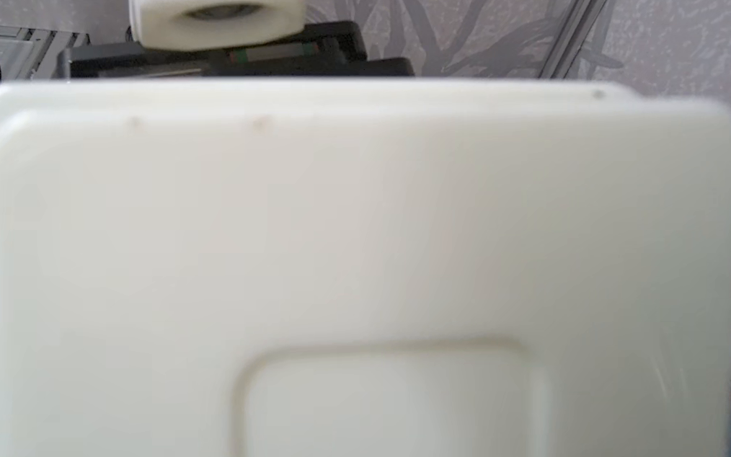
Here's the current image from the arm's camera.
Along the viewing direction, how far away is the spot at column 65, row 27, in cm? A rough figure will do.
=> 65 cm
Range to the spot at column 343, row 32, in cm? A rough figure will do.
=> 17 cm
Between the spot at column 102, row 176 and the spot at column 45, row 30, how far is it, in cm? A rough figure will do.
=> 80 cm
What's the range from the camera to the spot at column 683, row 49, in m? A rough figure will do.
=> 0.62 m
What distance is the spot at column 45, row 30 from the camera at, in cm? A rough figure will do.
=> 65 cm
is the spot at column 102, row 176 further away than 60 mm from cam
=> Nope
